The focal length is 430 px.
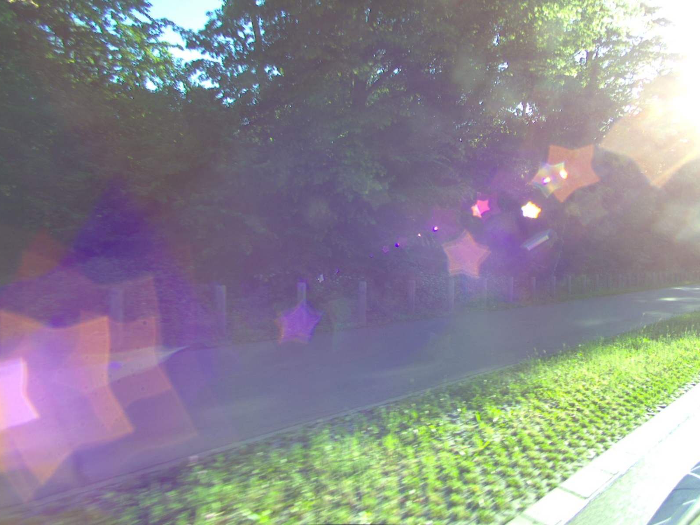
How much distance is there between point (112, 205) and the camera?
9723mm

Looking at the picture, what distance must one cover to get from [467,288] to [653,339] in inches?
224

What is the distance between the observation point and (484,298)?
499 inches

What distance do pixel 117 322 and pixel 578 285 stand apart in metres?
18.6

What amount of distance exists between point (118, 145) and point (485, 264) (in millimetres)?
11930

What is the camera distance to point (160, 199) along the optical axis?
9.23 m

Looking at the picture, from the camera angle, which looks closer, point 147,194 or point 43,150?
point 147,194

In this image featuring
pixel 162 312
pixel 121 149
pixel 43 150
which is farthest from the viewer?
pixel 43 150

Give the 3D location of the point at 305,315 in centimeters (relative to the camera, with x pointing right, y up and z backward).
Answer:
(-84, -96, -827)

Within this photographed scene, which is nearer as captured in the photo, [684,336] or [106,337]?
[106,337]

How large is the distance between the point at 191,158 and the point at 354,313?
449 cm

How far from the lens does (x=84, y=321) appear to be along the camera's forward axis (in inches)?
269

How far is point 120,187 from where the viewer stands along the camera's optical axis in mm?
9539

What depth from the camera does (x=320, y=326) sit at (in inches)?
328

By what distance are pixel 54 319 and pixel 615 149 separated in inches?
719

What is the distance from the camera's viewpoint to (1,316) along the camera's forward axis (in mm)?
6412

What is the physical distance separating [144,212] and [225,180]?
2.03 m

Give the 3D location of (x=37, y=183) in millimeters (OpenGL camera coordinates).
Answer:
(-7715, 1888, -10750)

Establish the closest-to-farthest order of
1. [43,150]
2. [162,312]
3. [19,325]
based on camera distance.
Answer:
[19,325] < [162,312] < [43,150]

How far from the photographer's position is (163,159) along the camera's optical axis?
30.6 ft

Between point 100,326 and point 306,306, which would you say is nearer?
point 100,326

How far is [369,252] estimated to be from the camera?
10.6 m

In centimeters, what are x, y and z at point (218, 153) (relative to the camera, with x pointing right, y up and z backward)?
(-250, 199, -823)
